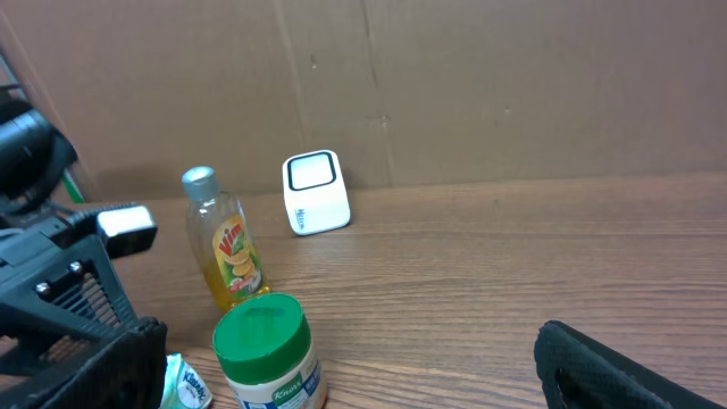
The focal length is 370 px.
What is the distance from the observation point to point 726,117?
47.0 centimetres

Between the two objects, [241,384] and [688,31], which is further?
[688,31]

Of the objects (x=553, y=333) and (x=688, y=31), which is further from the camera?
(x=688, y=31)

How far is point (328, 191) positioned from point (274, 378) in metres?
0.318

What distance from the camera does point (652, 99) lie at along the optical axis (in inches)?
19.03

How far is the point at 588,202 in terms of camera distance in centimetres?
48.7

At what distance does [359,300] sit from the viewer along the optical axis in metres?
0.394

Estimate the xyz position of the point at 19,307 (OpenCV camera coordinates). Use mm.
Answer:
(-201, 62, 215)

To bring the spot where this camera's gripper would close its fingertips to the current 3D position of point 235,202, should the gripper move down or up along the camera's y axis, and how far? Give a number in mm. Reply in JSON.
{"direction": "up", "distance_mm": 35}

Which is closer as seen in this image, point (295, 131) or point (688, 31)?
point (688, 31)

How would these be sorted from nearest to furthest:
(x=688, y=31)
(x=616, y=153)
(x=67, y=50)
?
(x=688, y=31) < (x=616, y=153) < (x=67, y=50)

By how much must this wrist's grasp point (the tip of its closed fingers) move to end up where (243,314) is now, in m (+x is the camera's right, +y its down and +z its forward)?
(-0.088, 0.049, 0.183)

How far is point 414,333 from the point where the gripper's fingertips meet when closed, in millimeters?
264

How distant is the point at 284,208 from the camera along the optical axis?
0.655m

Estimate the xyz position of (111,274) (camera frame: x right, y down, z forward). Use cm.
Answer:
(-17.4, 5.0, 25.6)

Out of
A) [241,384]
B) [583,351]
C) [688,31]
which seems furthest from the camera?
[688,31]

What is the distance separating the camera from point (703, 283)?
0.331 m

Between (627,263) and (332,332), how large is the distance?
306 millimetres

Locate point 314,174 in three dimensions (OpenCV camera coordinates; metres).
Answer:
(-0.070, -0.043, 0.559)

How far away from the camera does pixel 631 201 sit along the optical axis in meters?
0.472

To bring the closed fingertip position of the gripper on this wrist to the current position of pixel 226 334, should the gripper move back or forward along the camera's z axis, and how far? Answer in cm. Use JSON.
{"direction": "forward", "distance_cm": 16.6}

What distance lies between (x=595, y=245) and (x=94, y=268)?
470mm

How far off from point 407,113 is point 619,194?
1.052ft

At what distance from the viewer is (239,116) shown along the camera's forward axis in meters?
0.686

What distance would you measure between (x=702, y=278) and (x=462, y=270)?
21.3 cm

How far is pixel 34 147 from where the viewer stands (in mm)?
285

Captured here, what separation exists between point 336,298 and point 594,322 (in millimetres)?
245
